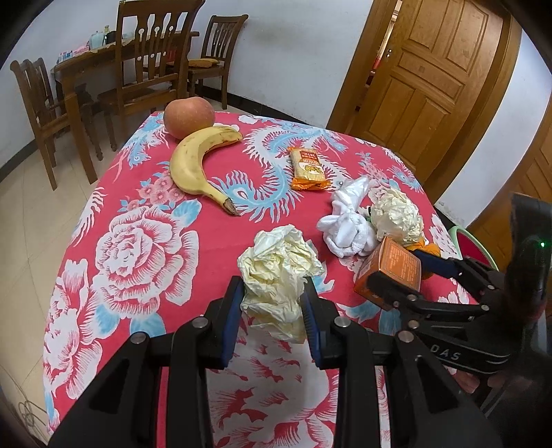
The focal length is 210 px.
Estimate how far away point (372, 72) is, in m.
1.246
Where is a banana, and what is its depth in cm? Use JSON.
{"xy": [186, 168], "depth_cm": 20.7}
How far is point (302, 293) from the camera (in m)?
0.097
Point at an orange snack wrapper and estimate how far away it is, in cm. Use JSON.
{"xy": [309, 176], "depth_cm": 25.9}
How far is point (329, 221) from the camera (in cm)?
18.1
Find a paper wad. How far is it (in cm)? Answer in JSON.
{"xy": [275, 266], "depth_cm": 9.9}
